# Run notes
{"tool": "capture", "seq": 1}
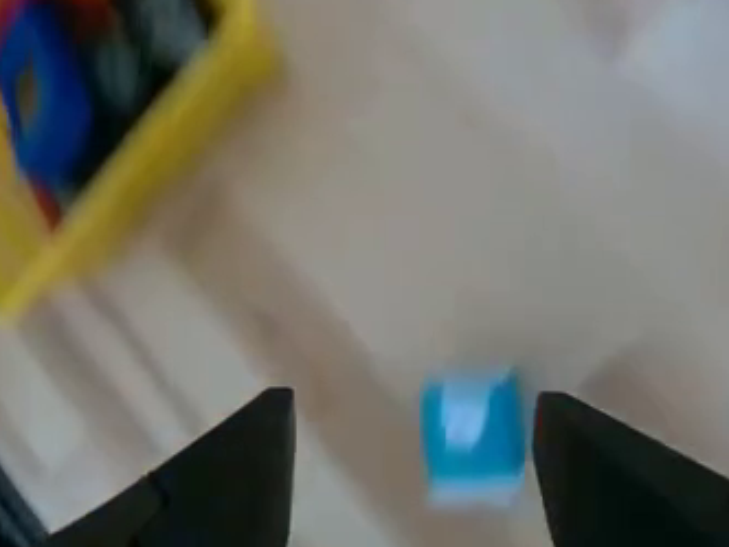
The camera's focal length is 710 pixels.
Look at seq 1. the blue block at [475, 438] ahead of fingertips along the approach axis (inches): 4.0
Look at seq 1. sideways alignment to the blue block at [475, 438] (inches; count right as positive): 1.1
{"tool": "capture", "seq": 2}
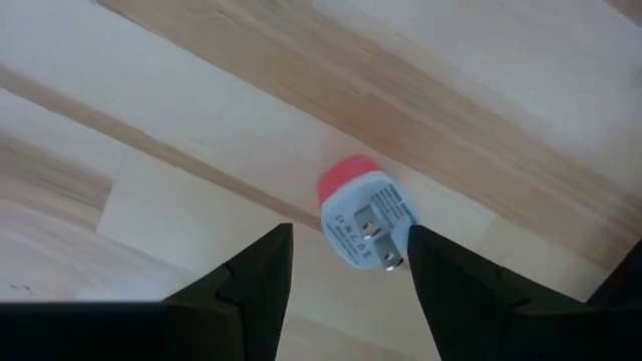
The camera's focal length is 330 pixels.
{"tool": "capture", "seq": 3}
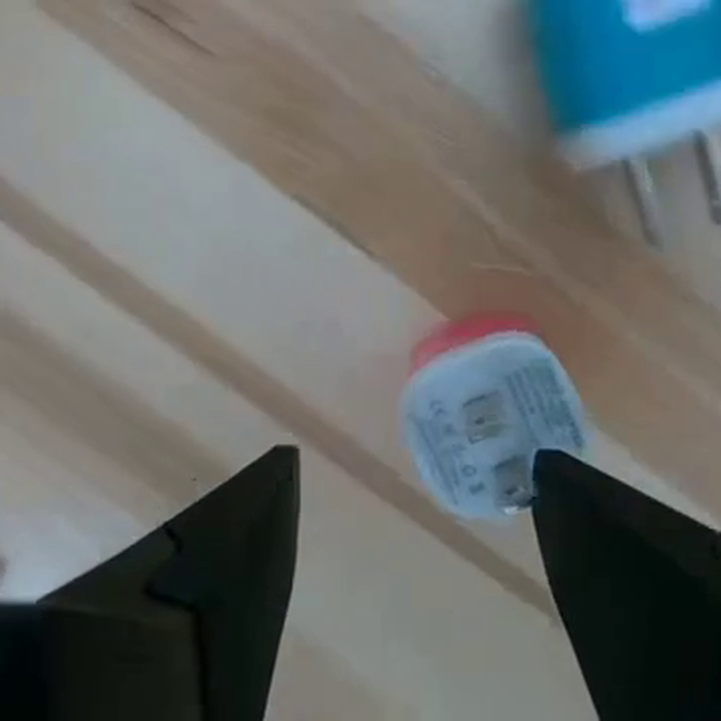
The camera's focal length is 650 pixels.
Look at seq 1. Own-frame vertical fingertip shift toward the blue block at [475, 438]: down
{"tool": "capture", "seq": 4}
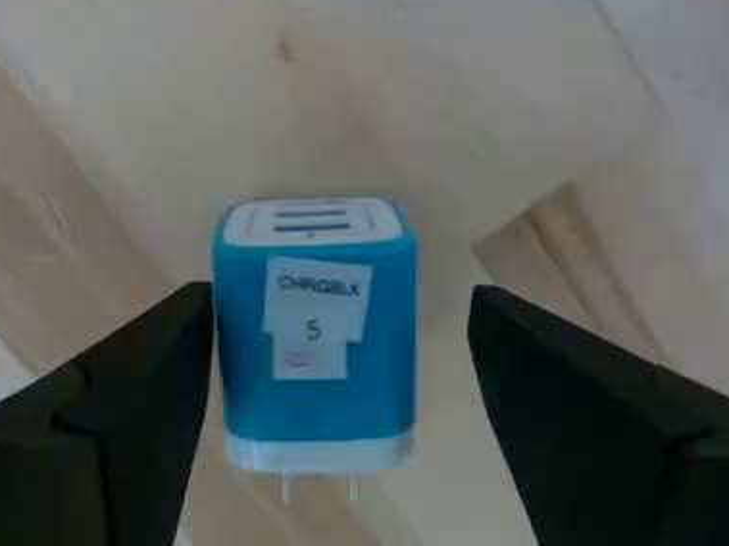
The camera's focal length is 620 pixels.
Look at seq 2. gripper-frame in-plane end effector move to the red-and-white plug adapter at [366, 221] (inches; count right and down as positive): 0.2, -0.2
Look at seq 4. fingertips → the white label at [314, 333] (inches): 0.9
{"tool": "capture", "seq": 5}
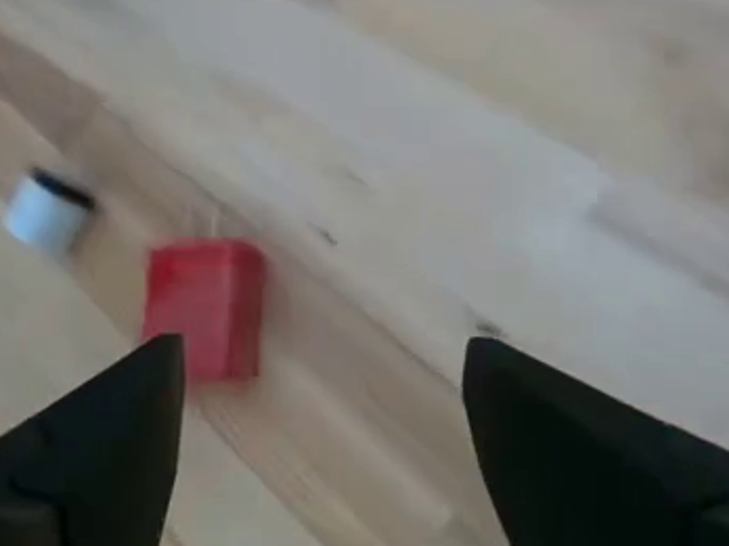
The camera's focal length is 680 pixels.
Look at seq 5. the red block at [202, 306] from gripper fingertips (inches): 6.4
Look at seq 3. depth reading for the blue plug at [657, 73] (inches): 3.6
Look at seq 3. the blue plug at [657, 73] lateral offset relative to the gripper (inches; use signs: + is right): 1.3
